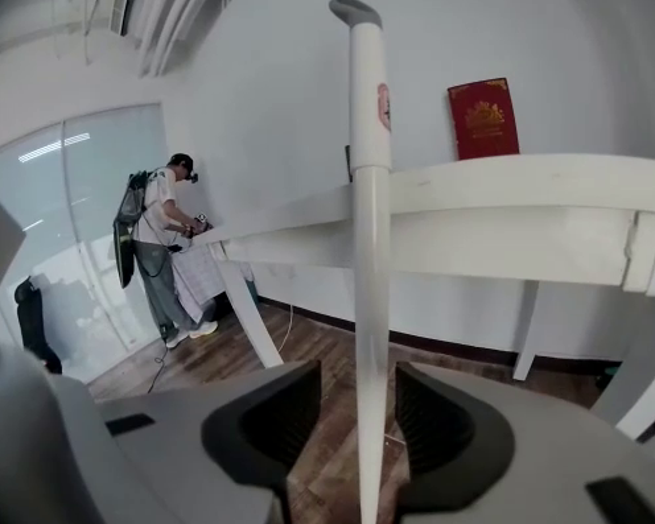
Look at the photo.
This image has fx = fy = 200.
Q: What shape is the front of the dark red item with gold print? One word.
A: Rectangular
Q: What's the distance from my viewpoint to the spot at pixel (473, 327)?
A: Approximately 63 cm
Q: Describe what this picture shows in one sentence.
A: A two-fingered gripper with black pads is around a long white tube in front of a white table with a dark red booklet on it, while someone wearing a cap and a backpack works at the table's far end.
